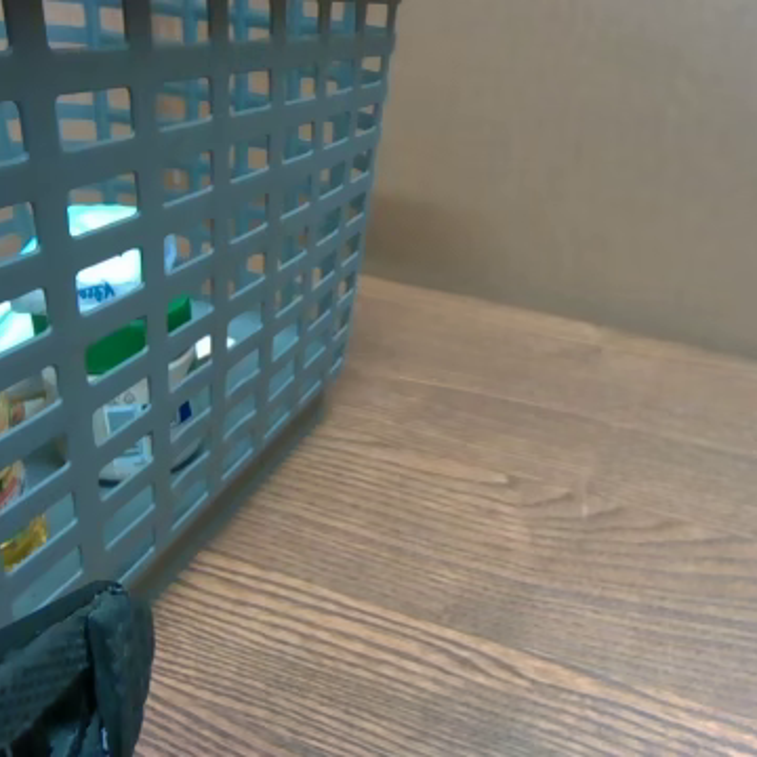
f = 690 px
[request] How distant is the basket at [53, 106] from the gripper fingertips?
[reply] approx 0.150 m
